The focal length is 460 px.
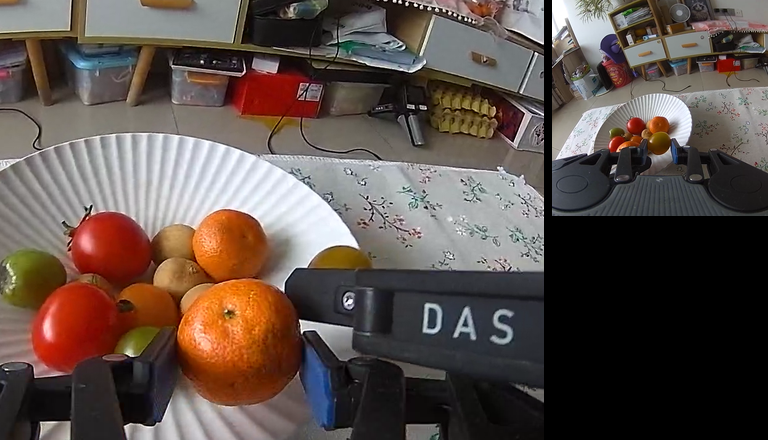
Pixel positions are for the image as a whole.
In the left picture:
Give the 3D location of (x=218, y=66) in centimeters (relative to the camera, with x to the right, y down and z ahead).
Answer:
(-13.1, -38.9, 111.1)

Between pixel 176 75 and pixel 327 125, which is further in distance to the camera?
pixel 327 125

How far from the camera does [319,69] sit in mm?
1175

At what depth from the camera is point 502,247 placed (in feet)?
1.170

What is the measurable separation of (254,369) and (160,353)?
0.028 metres

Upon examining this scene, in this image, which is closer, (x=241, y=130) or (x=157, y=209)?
(x=157, y=209)

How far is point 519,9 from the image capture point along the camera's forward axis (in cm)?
134.9

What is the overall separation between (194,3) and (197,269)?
93.7 centimetres

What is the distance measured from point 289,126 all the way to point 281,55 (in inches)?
7.76

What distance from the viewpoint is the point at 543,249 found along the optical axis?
36.9cm

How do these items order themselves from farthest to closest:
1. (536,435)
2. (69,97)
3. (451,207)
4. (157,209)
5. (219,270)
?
(69,97) > (451,207) > (157,209) > (219,270) > (536,435)

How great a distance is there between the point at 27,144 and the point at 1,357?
2.916 ft

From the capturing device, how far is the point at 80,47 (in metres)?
1.035

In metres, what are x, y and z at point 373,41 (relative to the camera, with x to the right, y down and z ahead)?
(0.284, -0.493, 1.178)

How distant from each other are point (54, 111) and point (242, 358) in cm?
108.7

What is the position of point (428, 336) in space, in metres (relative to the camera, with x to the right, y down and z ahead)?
(0.030, 0.022, 0.081)

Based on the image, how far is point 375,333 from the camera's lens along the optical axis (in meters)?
0.093

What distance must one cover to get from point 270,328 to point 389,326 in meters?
0.049

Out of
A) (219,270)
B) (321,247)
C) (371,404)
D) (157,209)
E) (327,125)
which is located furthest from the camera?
(327,125)

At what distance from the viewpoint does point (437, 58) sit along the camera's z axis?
4.075 feet

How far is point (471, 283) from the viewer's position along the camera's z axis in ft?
0.244

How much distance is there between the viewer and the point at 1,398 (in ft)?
0.241
